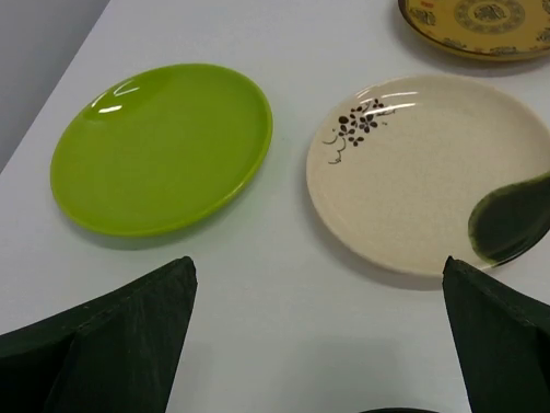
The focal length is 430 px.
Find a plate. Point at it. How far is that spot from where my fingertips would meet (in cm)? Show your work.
Where the fingertips would meet: at (317, 271), depth ≈ 14.9 cm
Plate: at (168, 145), depth ≈ 30.1 cm
Forward = object depth − fingertip depth = 30.1 − 14.9 = 15.2 cm
Right of the fingertips ≈ -11.1 cm
Down from the fingertips ≈ -6.9 cm
Distance = √(forward² + right² + down²) = √(15.2² + (-11.1)² + (-6.9)²) = 20.0 cm
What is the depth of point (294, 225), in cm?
26.1
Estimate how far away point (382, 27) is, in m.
0.360
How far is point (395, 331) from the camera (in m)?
0.219
